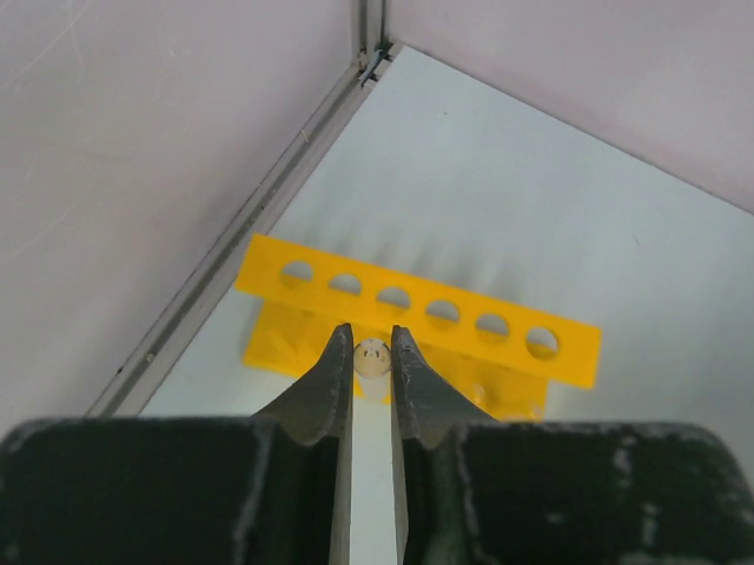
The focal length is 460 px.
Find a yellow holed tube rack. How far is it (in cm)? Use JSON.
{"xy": [483, 341], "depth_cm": 27.9}
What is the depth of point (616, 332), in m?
0.375
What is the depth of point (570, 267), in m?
0.391
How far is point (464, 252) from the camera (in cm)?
39.1
